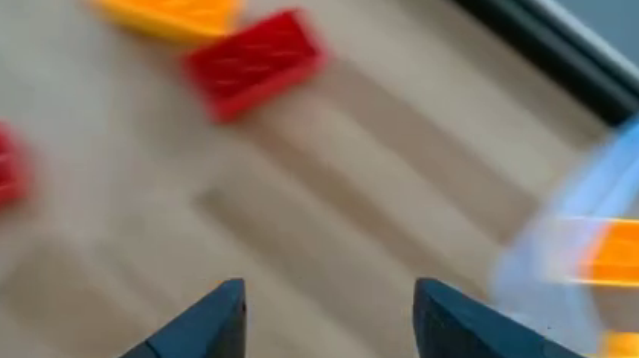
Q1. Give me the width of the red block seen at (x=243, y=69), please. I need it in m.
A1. Approximately 0.034 meters.

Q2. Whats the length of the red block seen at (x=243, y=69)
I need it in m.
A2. Estimated 0.060 meters.

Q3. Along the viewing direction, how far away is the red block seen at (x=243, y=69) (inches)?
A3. I'd estimate 9.4 inches.

